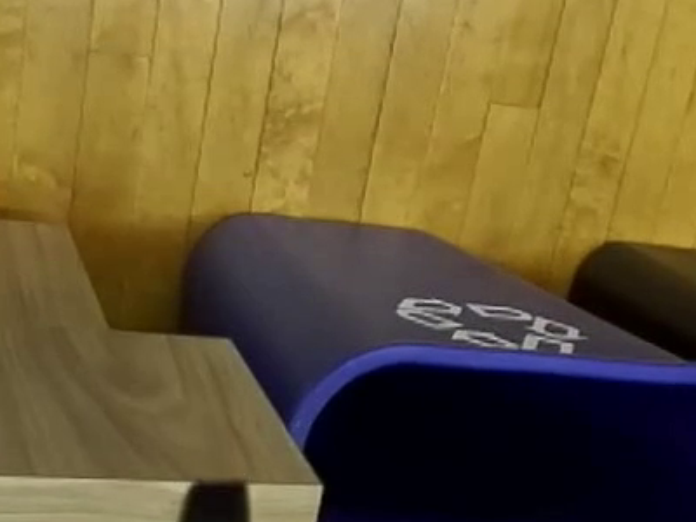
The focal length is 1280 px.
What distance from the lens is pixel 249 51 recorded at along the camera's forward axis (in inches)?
46.46

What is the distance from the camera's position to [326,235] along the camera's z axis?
111.9 cm

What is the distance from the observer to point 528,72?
1253 millimetres

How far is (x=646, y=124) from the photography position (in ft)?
4.272

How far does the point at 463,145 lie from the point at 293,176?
6.76 inches

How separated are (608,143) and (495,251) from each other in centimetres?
15.5

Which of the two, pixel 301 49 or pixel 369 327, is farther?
pixel 301 49

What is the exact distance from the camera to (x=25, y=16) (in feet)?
3.678

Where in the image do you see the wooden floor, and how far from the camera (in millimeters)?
(274,30), 1181 millimeters

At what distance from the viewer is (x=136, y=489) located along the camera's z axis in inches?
21.60

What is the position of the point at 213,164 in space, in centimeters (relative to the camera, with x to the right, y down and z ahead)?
(-12.5, -8.8, 120.1)

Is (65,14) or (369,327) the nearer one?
(369,327)

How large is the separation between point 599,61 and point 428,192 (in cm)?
20.8

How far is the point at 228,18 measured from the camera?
1.167 m

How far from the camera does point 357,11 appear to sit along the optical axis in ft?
3.918

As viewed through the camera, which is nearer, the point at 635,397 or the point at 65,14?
the point at 635,397

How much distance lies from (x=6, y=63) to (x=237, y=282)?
0.303 meters

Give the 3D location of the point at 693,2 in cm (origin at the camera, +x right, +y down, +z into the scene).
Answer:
(33.6, -24.9, 127.5)
